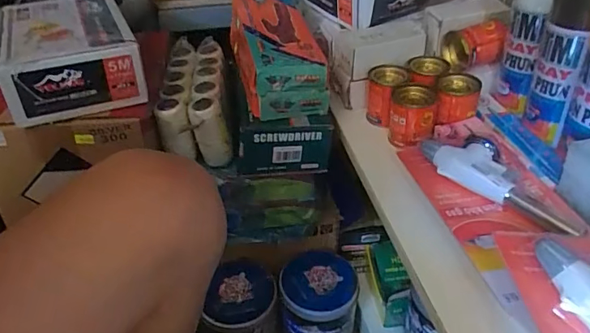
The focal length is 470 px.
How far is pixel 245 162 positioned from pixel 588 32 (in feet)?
1.37

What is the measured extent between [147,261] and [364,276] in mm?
558

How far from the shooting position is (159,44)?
0.77 m

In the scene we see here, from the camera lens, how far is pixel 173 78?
68.7 cm

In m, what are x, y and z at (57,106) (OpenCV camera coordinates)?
(-0.275, -0.069, 0.532)

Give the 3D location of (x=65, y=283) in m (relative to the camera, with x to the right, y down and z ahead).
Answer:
(-0.156, 0.079, 0.316)

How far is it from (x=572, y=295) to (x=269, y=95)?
0.39 m

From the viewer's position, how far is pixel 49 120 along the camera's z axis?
538 millimetres

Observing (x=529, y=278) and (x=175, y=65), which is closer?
(x=529, y=278)

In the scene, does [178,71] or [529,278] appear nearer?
[529,278]

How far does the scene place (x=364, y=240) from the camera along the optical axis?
0.75 m

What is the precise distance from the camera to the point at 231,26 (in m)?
0.85

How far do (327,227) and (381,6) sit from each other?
33.4 centimetres

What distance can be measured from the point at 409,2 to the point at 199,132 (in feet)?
1.16

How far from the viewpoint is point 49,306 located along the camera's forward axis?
31.3 centimetres

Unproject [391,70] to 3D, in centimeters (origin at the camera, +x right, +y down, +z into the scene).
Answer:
(13.1, -13.2, 63.6)

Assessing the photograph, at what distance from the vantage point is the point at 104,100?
21.68 inches

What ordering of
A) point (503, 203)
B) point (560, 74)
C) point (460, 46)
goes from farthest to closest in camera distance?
point (460, 46) > point (560, 74) > point (503, 203)

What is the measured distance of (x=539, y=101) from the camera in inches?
21.71

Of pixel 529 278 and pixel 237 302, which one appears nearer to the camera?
pixel 529 278

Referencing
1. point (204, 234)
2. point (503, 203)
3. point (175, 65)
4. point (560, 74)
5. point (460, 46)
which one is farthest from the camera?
point (175, 65)

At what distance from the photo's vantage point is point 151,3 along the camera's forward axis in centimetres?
81.3

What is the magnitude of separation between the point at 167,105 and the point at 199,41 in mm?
239
